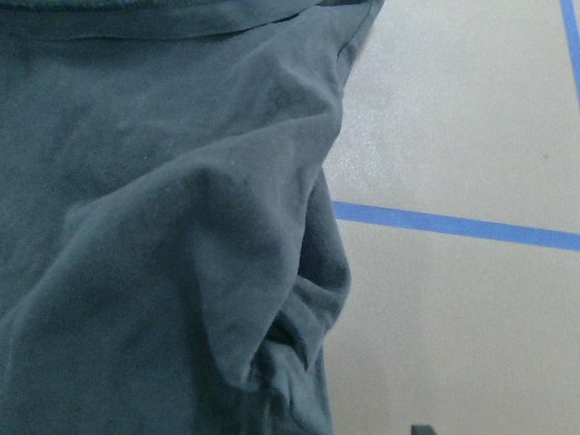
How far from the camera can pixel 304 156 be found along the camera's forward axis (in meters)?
0.17

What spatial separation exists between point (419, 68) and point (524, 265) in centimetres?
13.2

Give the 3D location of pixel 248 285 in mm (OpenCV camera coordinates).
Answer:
(-15, 24, 143)

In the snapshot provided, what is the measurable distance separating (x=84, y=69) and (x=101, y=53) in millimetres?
13

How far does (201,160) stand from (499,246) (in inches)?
6.60

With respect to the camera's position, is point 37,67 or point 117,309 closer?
point 117,309

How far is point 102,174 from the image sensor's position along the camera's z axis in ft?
0.61

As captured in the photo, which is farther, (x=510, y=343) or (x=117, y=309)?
(x=510, y=343)

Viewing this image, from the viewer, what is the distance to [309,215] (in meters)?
0.17

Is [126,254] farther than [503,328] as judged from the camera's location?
No

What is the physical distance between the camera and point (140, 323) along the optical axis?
0.485ft

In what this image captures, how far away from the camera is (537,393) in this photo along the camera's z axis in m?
0.20

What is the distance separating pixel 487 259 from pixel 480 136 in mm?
76

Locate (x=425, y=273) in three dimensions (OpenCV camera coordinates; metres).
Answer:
(0.068, 0.029, 0.213)

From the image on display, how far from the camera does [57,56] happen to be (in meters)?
0.21

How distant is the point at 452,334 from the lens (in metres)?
0.20

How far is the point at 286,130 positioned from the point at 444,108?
0.438 feet

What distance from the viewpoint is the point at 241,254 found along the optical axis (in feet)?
0.47

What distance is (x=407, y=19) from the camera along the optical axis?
27.6 centimetres

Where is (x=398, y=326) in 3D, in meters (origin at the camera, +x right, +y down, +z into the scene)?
(0.051, 0.053, 0.201)

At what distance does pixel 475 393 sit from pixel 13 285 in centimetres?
21.1
